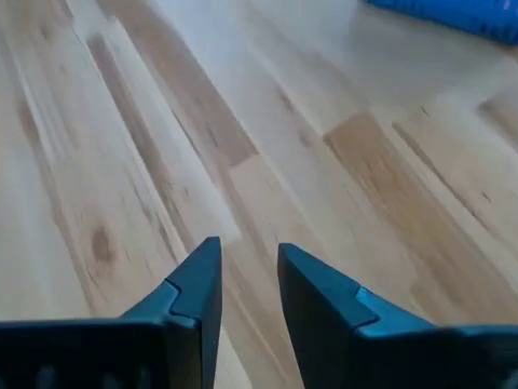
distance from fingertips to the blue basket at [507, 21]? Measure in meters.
0.242
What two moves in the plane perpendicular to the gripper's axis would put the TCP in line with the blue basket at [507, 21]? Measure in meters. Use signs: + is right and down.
(0.170, -0.082)
